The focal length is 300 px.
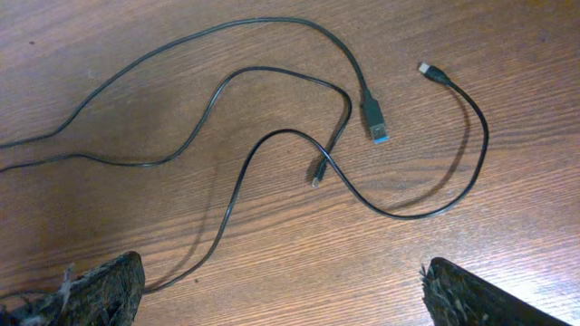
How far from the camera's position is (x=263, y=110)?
0.939 ft

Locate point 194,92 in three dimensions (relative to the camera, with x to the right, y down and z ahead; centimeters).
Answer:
(-9.6, -7.2, 30.4)

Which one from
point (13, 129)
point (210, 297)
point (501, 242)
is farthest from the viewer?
point (13, 129)

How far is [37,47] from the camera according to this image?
358 millimetres

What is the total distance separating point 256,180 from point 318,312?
4.87 inches

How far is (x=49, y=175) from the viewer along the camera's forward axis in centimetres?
31.6

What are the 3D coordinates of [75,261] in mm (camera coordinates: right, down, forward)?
(-210, 98, 289)

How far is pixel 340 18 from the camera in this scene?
292 mm

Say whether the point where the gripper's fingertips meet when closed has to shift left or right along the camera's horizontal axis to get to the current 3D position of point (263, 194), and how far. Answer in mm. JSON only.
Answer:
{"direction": "left", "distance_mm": 22}

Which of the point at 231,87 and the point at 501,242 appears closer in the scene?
the point at 501,242

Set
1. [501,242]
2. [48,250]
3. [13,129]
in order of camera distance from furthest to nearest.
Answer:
1. [13,129]
2. [48,250]
3. [501,242]

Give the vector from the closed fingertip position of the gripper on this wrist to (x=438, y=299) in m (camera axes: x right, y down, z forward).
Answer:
(0.045, 0.006, -0.007)

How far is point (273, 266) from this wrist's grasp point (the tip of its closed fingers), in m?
0.169

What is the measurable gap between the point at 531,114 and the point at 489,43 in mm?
73

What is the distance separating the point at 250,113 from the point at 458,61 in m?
0.196

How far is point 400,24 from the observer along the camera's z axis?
28.0cm

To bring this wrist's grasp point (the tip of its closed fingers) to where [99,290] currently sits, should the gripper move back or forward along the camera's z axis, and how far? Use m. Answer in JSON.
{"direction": "back", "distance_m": 0.023}

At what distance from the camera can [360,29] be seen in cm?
28.6

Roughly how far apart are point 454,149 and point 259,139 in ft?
0.563

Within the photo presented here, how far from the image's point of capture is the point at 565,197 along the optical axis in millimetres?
227

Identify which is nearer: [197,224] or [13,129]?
[197,224]

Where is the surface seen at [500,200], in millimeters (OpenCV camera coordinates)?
(171, 31, 234)

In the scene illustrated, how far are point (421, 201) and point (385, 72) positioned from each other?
0.121 m

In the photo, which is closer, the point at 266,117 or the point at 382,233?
the point at 382,233

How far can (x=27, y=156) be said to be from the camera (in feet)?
1.071

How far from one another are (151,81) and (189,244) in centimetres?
17.8

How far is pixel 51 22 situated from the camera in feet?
1.190
